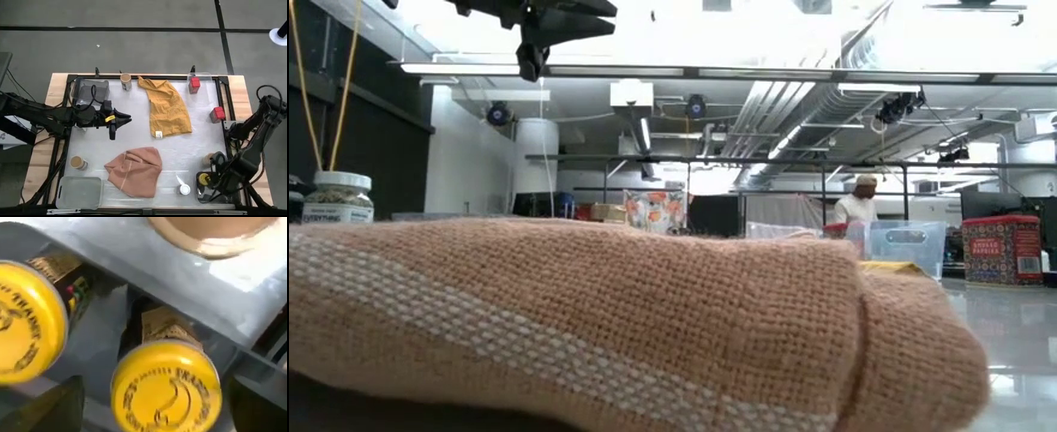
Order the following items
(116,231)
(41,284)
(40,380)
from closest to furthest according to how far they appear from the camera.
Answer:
(41,284), (116,231), (40,380)

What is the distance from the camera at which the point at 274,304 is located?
0.22 metres

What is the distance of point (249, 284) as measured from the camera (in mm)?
214

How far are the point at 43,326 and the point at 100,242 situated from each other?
0.12m

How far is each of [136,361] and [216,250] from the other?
0.05 metres

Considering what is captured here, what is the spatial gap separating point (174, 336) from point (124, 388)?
0.03 meters

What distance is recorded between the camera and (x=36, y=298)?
99 mm

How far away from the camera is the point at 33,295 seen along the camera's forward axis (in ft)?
0.32

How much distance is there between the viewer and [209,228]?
0.09 meters

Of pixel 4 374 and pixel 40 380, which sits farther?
pixel 40 380

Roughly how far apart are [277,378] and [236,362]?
0.07 m

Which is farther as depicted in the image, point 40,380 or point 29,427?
point 40,380

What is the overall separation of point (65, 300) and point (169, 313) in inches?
2.42

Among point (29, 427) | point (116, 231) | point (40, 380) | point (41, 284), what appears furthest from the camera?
point (40, 380)

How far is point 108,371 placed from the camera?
234 mm

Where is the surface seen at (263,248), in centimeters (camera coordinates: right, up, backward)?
(8.8, 5.5, -20.4)

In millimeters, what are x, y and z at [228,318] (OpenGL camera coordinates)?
(69, 4, -224)

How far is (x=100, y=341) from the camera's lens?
225 mm

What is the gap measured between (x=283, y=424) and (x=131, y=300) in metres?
0.15

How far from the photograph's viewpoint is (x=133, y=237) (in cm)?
19.8

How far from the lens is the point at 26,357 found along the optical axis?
0.10 meters

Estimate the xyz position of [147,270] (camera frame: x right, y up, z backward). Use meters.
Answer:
(0.003, 0.041, -0.207)

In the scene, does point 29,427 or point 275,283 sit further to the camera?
point 275,283
